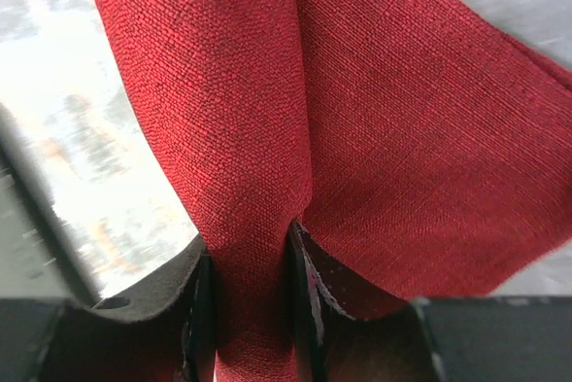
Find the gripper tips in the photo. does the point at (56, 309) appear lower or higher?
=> lower
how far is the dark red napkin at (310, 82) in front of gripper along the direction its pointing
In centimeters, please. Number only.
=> 2.6
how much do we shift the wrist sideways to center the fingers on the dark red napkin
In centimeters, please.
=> right by 1.9
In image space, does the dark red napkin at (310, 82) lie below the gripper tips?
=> no
